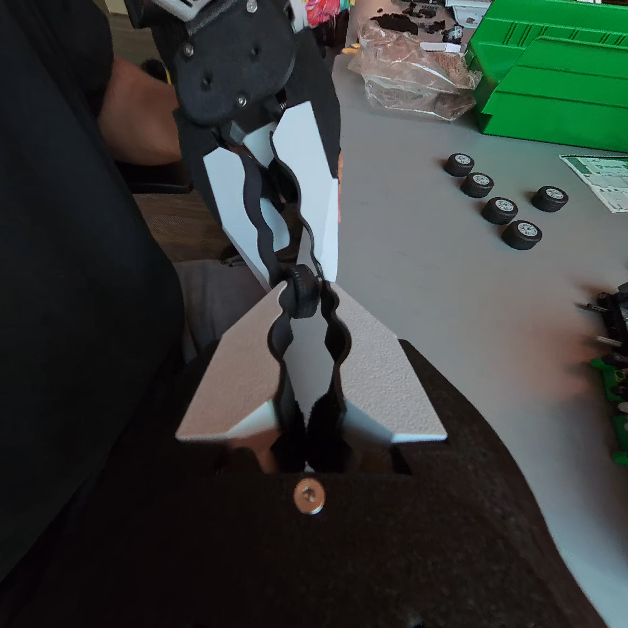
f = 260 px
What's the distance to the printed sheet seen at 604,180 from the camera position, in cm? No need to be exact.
33 centimetres
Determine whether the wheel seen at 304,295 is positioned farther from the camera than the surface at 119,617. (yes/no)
yes
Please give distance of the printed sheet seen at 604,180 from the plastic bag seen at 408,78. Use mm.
291 millimetres
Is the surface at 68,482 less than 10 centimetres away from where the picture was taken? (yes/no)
no
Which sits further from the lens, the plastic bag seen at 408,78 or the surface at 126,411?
the plastic bag seen at 408,78
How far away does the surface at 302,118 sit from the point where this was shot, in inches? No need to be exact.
5 inches
